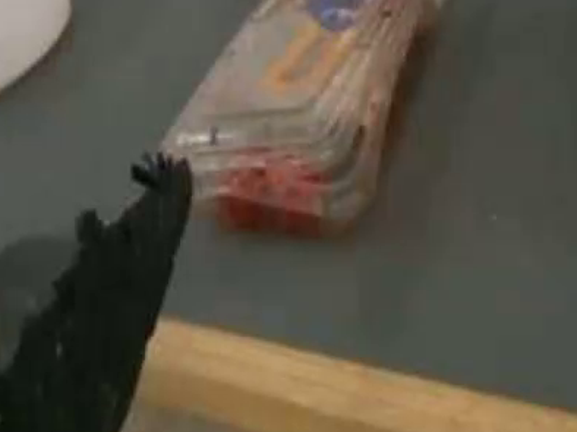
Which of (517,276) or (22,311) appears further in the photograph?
(517,276)

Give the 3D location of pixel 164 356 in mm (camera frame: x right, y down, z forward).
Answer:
(-50, 44, 320)

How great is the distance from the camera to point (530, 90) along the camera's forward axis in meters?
0.384

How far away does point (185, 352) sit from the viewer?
320 mm

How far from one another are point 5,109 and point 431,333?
31.2 cm

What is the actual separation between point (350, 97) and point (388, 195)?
4.3 centimetres

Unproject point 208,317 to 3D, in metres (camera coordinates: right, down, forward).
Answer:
(-0.033, 0.033, 0.328)

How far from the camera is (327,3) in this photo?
1.335 feet

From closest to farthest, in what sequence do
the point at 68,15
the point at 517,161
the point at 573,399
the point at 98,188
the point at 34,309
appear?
the point at 34,309 < the point at 573,399 < the point at 517,161 < the point at 98,188 < the point at 68,15

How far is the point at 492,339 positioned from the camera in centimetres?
28.2

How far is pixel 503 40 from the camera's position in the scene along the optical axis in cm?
42.1

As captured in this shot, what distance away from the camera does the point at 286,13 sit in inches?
15.98

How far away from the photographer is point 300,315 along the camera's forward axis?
1.032ft

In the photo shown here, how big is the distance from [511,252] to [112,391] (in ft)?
0.782

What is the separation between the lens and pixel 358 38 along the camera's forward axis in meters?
0.367

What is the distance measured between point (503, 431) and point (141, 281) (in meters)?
0.185

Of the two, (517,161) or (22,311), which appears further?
(517,161)

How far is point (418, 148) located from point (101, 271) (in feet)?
0.943

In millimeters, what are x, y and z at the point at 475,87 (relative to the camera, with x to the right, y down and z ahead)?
(107, -55, 397)

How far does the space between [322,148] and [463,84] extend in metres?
0.118

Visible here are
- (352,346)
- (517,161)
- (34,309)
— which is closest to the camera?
(34,309)

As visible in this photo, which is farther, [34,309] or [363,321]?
[363,321]

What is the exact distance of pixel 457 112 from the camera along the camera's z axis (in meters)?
0.383
